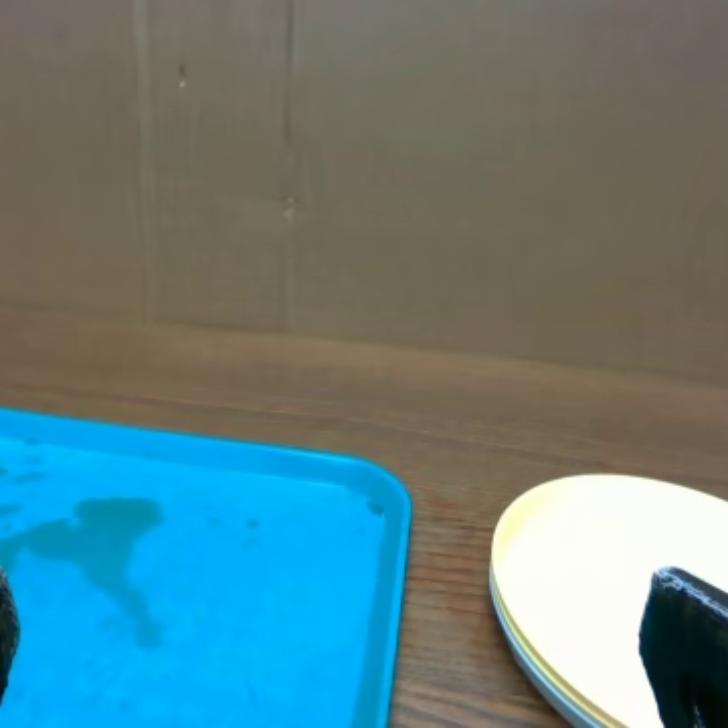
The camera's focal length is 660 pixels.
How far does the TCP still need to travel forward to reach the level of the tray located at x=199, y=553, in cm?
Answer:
21.3
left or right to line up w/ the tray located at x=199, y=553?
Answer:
left
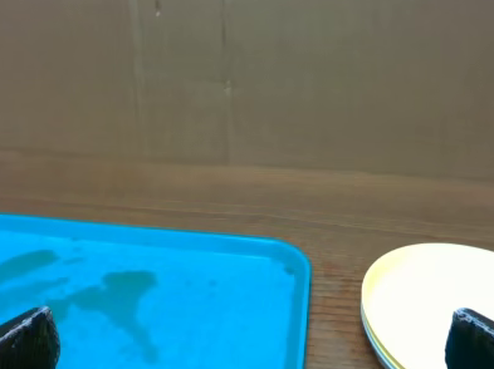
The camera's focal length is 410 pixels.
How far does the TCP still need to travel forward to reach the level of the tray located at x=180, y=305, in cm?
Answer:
20.9
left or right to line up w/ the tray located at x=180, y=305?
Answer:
left
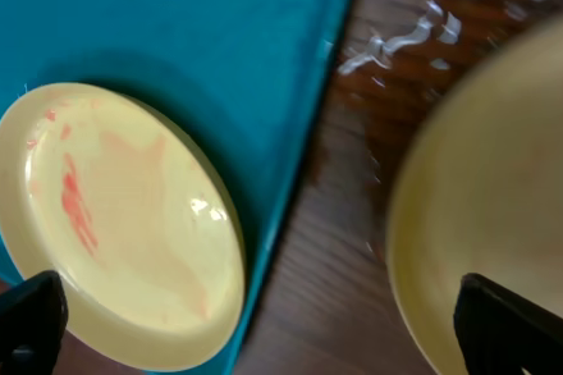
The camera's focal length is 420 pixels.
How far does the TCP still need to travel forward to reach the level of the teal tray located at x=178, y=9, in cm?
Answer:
14.0
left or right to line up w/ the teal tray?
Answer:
left
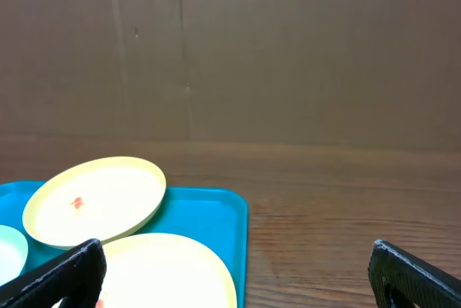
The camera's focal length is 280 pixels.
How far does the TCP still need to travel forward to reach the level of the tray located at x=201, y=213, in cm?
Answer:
25.6
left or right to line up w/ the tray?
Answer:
left
